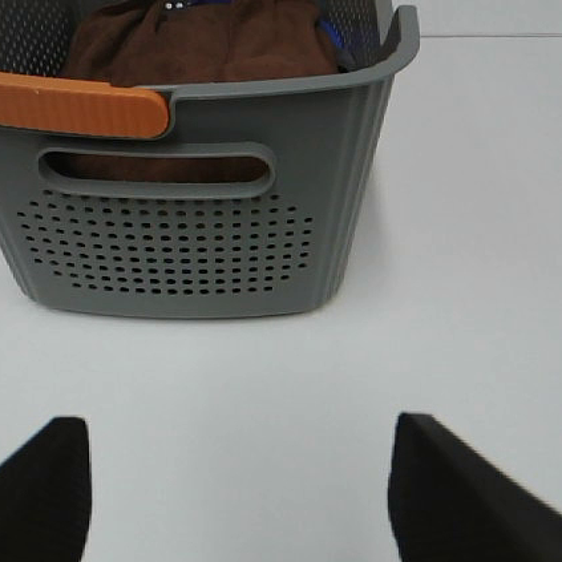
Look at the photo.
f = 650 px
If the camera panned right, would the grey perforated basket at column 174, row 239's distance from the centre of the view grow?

yes

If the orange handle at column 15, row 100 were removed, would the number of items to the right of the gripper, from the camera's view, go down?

no

